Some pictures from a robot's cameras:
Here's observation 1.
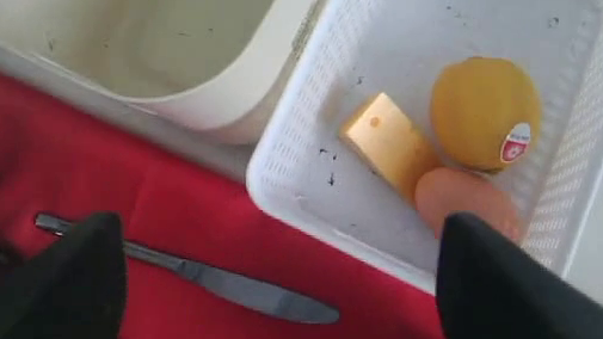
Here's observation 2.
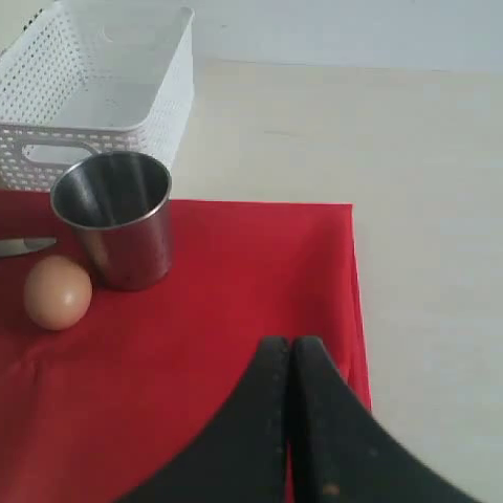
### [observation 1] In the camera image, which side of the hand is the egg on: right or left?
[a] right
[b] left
[a]

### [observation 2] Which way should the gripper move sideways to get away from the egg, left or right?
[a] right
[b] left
[a]

